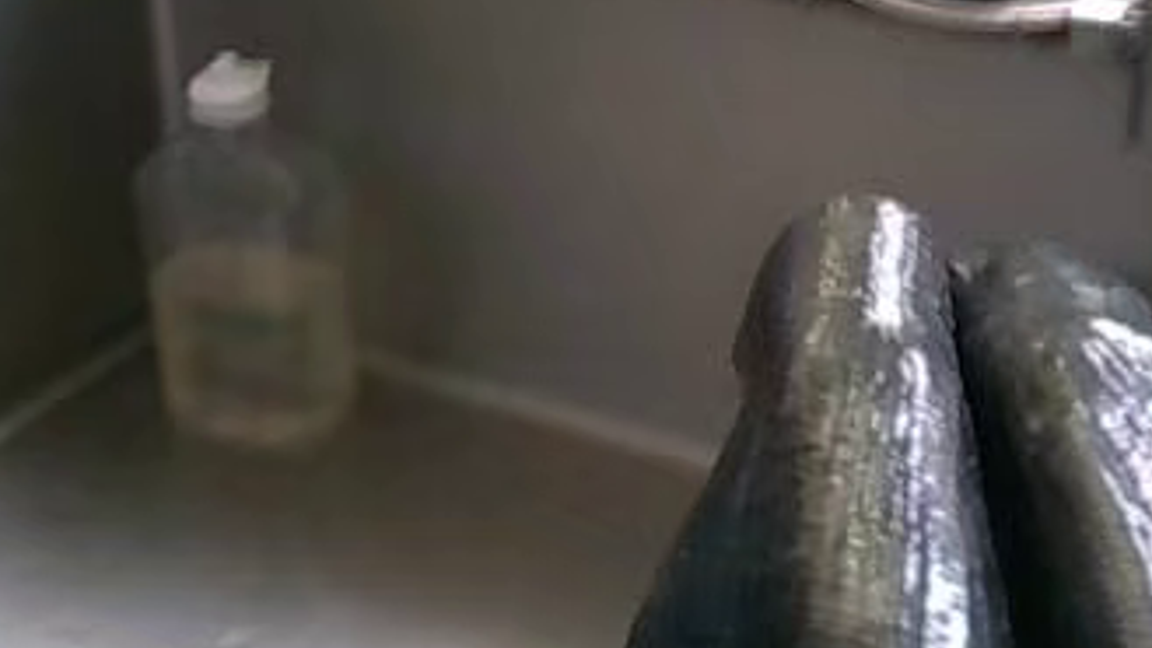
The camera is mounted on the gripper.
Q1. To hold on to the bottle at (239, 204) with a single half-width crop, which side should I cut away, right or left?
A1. right

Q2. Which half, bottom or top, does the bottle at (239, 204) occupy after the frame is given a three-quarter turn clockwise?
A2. bottom

